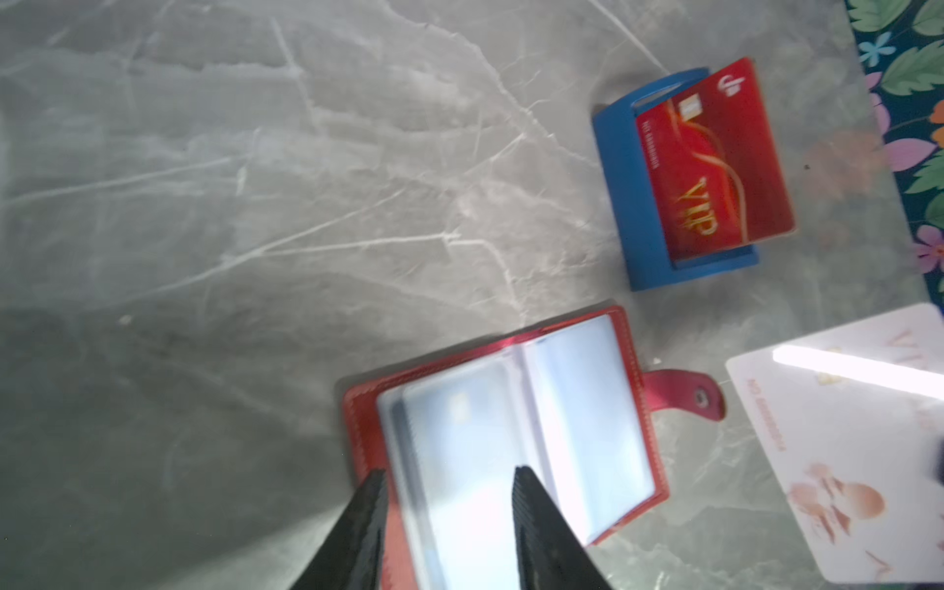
In the tool frame, the pale card seen at (842, 434) is offset from the fingertips by 13.0 centimeters right, 0.1 centimeters up and 1.6 centimeters forward.
In the tool frame, the blue stand seen at (620, 194) is offset from the fingertips by 10.3 centimeters right, 5.1 centimeters up and 14.1 centimeters forward.
